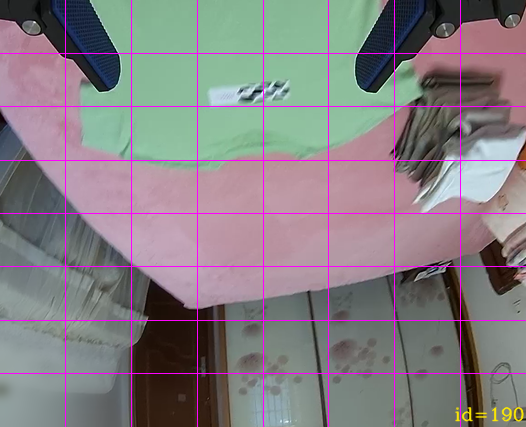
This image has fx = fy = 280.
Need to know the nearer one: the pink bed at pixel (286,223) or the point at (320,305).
the pink bed at pixel (286,223)
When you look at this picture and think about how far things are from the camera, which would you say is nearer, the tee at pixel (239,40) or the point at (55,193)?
the tee at pixel (239,40)
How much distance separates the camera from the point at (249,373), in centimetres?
approx. 194.4 centimeters
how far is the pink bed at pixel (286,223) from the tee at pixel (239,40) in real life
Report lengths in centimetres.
approx. 58.2 centimeters
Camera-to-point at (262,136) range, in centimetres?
approx. 54.1 centimeters
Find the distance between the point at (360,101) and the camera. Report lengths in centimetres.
approx. 48.6 centimeters
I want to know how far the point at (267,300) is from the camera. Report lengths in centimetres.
approx. 225.2 centimeters
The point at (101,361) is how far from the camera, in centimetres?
approx. 145.5 centimeters
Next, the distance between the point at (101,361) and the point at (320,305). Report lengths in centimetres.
approx. 169.0 centimeters
